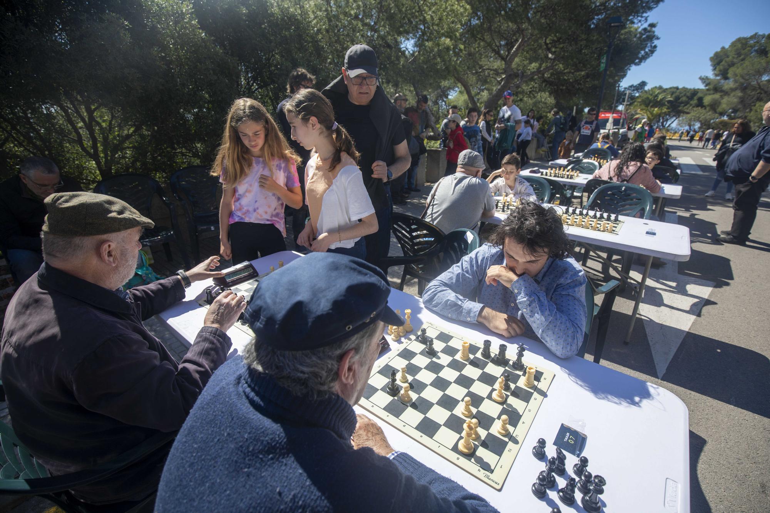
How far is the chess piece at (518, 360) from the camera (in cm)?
160.8
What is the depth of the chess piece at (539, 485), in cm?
108.5
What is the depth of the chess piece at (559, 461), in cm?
114.4
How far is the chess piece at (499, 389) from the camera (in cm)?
142.9
